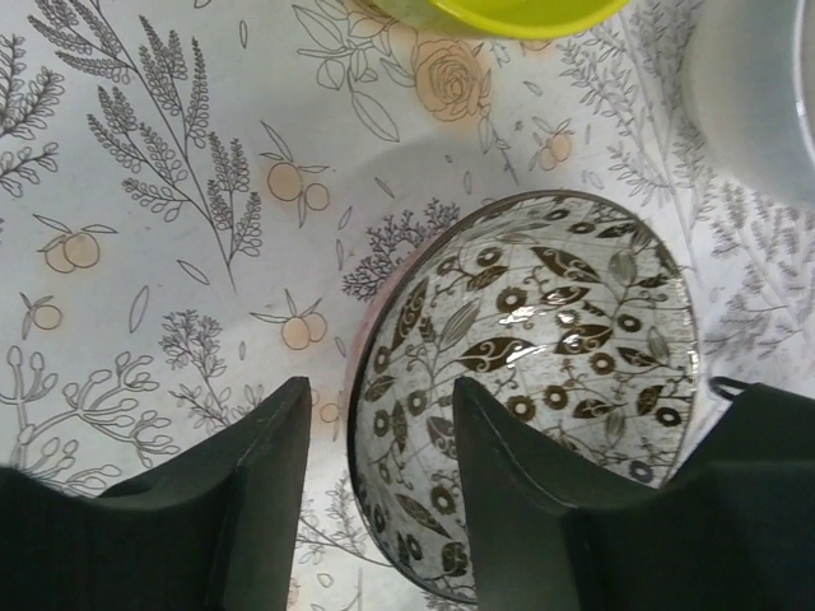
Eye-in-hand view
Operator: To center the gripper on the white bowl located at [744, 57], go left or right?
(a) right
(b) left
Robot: (a)
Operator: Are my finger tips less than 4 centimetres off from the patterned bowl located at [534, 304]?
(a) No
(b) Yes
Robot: (a)
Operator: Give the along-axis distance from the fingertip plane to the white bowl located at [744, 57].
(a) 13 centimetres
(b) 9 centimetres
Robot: (b)
